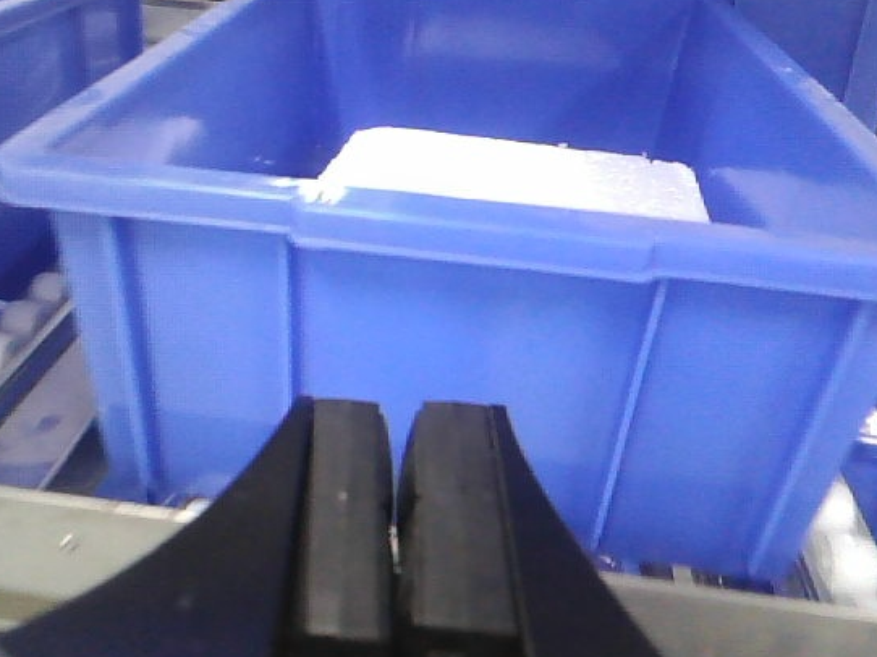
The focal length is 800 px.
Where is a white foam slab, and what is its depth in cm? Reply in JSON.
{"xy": [507, 177], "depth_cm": 54.1}
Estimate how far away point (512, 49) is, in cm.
68.8
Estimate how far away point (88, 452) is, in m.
0.376
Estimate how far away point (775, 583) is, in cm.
34.8
